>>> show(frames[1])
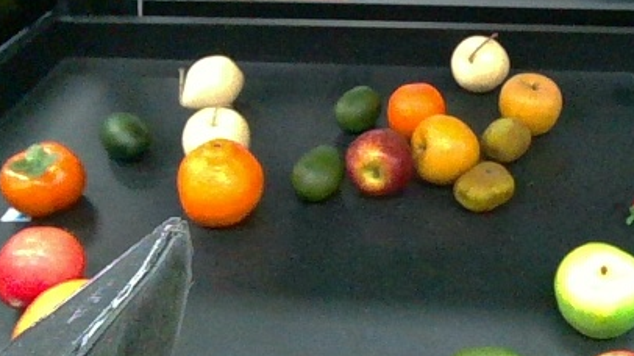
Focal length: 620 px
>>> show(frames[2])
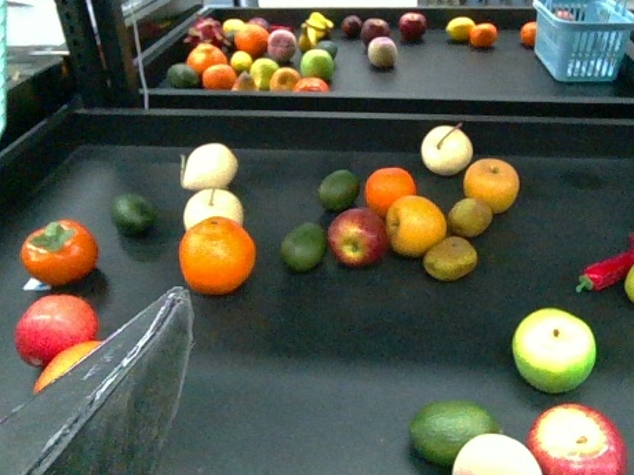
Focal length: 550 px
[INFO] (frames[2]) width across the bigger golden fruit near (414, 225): 86 millimetres.
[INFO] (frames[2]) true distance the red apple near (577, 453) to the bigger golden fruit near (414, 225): 355 millimetres.
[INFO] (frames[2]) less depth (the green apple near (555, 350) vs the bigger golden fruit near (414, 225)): The green apple.
